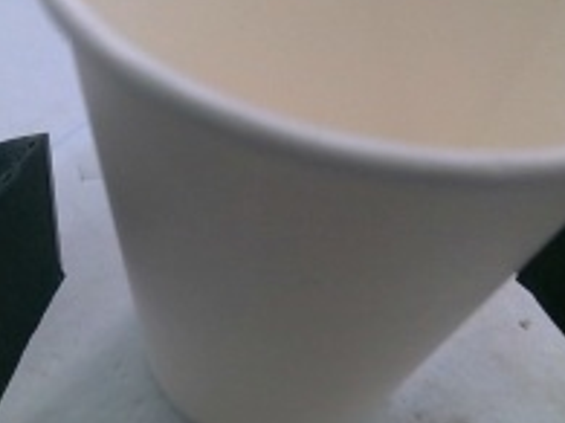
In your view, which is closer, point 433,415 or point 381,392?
point 381,392

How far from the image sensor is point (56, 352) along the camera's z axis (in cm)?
12.6

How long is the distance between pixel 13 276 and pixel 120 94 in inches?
1.75

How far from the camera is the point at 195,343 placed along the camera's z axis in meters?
0.086

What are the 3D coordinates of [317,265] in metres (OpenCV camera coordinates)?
(0.003, 0.005, 0.059)

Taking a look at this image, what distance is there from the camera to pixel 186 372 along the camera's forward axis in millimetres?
99

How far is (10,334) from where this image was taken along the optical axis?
0.083m

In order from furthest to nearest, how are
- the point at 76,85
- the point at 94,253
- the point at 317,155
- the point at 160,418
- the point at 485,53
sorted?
the point at 76,85
the point at 94,253
the point at 160,418
the point at 485,53
the point at 317,155

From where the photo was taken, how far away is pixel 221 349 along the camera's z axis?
0.083 m

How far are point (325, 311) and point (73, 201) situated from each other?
0.329 feet

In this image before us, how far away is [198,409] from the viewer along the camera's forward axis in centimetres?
11.2

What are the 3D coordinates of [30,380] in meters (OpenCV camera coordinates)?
(-0.049, 0.033, 0.121)

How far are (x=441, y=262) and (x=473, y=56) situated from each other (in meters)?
0.047

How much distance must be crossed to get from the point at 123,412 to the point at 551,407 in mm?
86

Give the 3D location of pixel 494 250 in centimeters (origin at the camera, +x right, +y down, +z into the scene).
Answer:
(1.9, 0.3, 6.0)

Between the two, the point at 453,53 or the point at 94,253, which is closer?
the point at 453,53

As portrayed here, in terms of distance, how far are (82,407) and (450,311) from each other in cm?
7.8

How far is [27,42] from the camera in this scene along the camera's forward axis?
18.5 centimetres

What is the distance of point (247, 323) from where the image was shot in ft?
0.240

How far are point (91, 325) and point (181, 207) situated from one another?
0.267ft

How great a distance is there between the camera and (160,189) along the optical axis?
0.195 feet

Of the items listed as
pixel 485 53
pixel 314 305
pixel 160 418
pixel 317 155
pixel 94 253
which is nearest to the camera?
pixel 317 155

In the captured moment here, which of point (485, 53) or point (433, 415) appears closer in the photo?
point (485, 53)
